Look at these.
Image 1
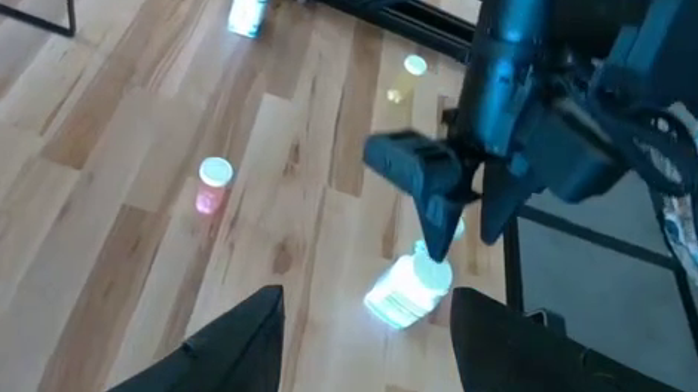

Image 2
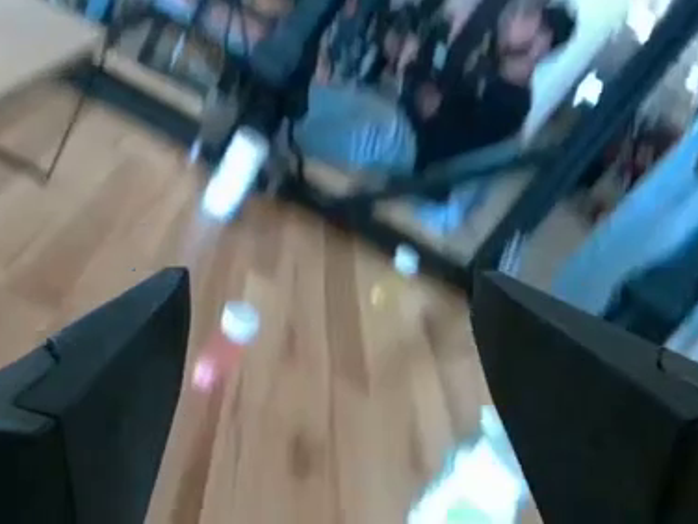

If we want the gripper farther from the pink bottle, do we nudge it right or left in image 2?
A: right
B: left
A: right
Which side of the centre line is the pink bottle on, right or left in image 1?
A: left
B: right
A: left
